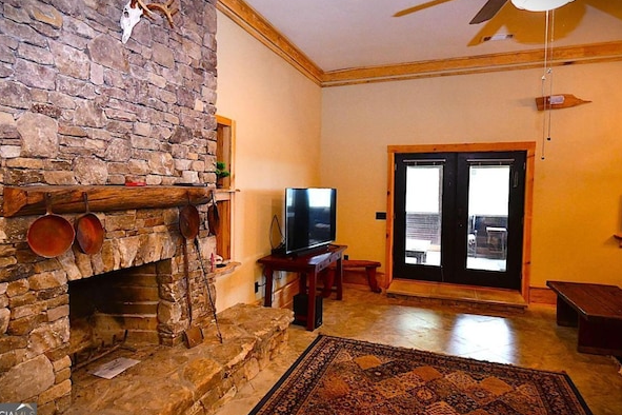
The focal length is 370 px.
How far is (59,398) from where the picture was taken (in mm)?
1872

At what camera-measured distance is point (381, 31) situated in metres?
4.01

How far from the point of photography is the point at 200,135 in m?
2.89

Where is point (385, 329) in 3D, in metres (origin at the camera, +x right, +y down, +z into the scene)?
(0.79, 1.29, 3.97)

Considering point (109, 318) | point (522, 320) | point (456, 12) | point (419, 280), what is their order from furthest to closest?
1. point (419, 280)
2. point (522, 320)
3. point (456, 12)
4. point (109, 318)

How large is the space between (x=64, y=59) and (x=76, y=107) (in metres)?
0.24

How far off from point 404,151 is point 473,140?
0.90 meters

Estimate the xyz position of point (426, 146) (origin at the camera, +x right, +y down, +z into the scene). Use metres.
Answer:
(1.62, -0.85, 5.19)

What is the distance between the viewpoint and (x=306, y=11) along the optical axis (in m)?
3.53

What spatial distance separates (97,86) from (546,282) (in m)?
4.87

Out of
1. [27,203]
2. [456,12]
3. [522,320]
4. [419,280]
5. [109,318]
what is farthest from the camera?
[419,280]

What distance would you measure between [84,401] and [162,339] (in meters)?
0.72

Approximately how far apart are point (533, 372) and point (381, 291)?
7.85 feet

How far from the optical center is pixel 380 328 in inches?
157

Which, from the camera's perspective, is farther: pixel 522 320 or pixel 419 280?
pixel 419 280

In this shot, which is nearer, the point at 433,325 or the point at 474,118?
the point at 433,325

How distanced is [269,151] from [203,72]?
55.9 inches

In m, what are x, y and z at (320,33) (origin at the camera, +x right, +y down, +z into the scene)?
(0.10, -1.93, 4.06)

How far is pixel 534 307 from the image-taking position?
4.75m

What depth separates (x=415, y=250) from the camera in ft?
17.7

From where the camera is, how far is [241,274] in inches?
147

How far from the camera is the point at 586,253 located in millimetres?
4639
